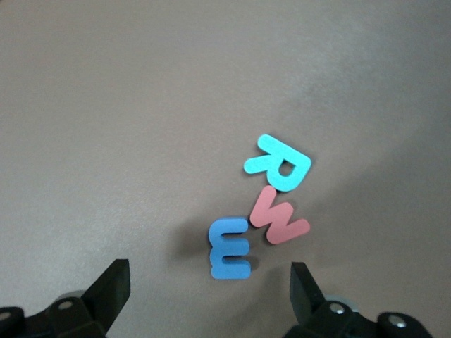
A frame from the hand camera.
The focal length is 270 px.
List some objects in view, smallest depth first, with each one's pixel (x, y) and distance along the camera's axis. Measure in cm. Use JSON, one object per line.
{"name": "pink letter w", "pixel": [278, 216], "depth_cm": 16.0}
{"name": "blue letter m", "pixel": [222, 267], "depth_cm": 16.5}

